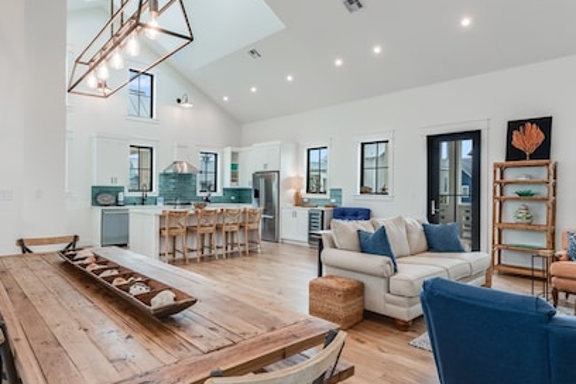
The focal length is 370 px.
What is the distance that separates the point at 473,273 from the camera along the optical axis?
14.9 ft

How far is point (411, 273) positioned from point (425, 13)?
162 inches

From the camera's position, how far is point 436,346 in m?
2.42

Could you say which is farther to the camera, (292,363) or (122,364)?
(292,363)

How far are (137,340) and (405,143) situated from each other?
276 inches

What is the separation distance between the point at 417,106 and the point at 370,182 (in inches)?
70.0

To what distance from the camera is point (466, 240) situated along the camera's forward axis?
23.1 ft

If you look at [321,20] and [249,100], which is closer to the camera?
[321,20]

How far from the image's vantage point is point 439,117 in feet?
23.5

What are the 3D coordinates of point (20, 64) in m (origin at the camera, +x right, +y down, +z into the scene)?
(-2.58, -1.23, 3.29)

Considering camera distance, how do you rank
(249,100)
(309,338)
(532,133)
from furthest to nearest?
(249,100) > (532,133) > (309,338)

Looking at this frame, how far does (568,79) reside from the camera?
19.6 ft

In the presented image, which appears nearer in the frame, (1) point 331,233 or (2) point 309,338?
(2) point 309,338

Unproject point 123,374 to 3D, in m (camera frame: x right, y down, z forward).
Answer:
(-0.50, 0.56, 1.08)

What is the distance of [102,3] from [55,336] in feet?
27.3

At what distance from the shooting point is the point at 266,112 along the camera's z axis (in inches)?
390

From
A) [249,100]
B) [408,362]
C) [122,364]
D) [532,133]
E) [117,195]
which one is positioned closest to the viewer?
[122,364]

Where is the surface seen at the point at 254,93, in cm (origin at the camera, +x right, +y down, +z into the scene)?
(-88, -242, 923)

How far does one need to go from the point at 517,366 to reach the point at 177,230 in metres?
5.24

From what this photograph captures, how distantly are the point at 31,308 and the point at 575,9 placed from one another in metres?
6.66

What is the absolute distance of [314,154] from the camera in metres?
9.33

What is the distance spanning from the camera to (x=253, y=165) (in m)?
9.89

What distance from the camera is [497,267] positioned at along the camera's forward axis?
248 inches
